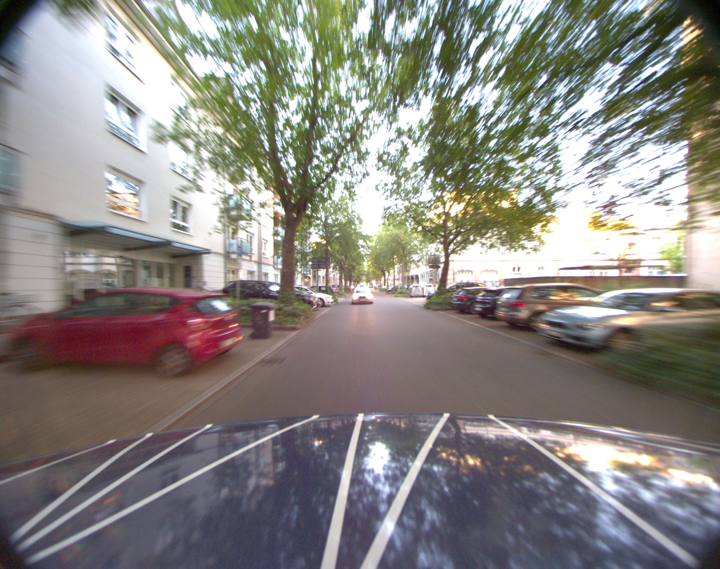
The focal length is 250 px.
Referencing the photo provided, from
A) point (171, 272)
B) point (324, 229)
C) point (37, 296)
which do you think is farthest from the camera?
point (324, 229)

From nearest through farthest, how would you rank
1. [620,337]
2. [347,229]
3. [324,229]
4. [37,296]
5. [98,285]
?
[620,337] < [37,296] < [98,285] < [324,229] < [347,229]

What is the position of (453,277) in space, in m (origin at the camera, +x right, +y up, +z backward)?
(11.81, 1.20, -32.42)

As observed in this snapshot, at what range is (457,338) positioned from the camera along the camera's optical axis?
26.2ft

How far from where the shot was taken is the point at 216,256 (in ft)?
50.4

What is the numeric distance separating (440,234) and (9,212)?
2074cm

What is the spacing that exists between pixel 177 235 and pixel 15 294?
20.5 ft

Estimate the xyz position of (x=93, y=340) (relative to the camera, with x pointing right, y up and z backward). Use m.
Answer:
(-4.38, -0.87, -4.12)

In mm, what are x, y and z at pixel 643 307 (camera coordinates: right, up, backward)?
(7344, -531, -6590)

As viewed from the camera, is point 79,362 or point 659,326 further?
point 659,326

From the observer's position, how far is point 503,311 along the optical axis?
9.03m

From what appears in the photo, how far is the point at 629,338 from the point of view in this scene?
544cm

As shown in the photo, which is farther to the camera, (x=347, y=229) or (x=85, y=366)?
(x=347, y=229)

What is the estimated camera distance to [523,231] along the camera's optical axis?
33.3ft

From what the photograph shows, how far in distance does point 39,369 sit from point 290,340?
16.1 ft

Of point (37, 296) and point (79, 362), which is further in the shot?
point (37, 296)

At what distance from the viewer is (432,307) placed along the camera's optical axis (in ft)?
52.2

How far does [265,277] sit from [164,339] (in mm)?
20525

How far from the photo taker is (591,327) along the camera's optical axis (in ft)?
18.1

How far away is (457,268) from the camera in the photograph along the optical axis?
106 feet

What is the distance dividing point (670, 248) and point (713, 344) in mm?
40269

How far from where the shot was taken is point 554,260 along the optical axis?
32322 millimetres

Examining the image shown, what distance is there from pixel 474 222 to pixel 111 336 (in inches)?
575
